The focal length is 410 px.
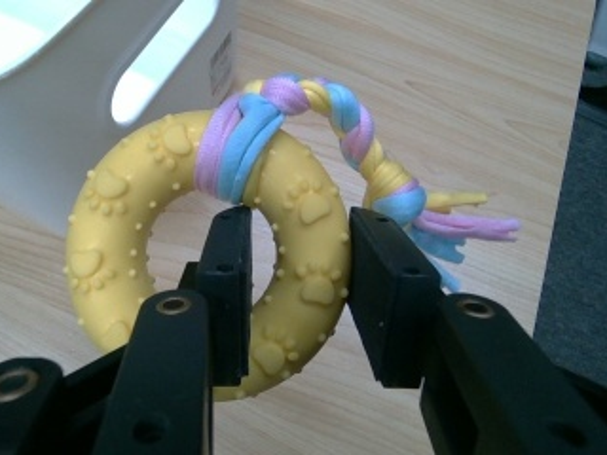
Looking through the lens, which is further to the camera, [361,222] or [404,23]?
[404,23]

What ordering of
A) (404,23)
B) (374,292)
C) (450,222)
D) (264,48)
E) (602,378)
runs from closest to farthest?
1. (374,292)
2. (450,222)
3. (264,48)
4. (404,23)
5. (602,378)

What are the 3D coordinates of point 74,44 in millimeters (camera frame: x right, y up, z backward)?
(-71, 57, -122)

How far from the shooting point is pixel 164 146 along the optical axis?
9.4cm

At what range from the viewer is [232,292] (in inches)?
2.88

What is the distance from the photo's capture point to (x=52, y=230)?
237 millimetres

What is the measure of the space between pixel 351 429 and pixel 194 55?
20.8 centimetres

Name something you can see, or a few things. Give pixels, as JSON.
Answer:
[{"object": "yellow ring toy", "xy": [190, 256]}]

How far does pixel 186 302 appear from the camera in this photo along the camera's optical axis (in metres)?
0.070

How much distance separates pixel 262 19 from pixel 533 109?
21.2 cm

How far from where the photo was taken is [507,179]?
0.289 metres

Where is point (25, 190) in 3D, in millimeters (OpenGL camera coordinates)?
(-117, 16, -164)

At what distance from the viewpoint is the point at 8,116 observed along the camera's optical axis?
0.118 metres

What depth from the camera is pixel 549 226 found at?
28.0cm

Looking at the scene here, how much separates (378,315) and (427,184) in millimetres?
215

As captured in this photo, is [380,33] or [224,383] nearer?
[224,383]

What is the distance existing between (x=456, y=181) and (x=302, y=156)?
212mm

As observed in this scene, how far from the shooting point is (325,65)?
307 millimetres
